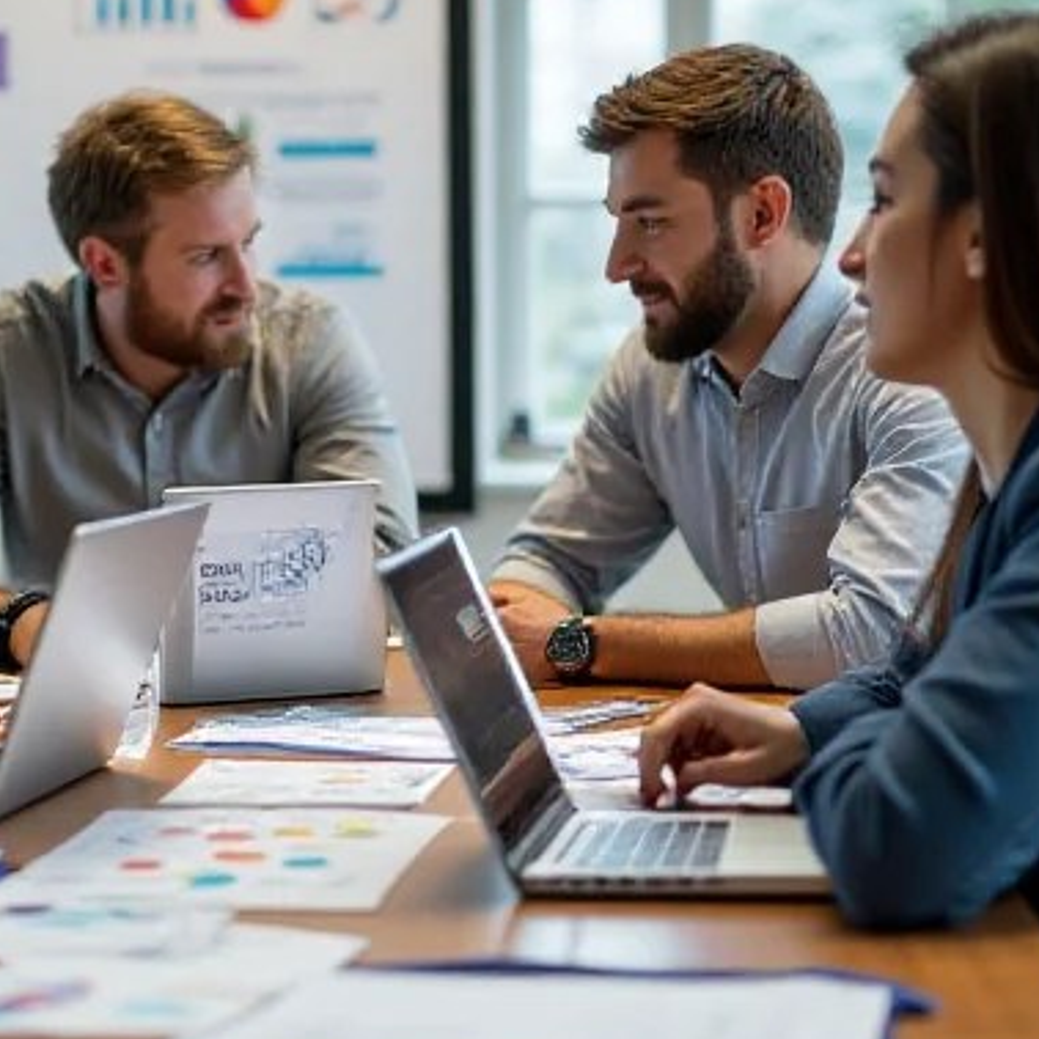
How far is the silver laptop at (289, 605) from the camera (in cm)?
254.9
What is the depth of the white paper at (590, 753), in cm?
220.7
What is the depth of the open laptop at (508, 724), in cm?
181.5
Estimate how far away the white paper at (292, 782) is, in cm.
207.4
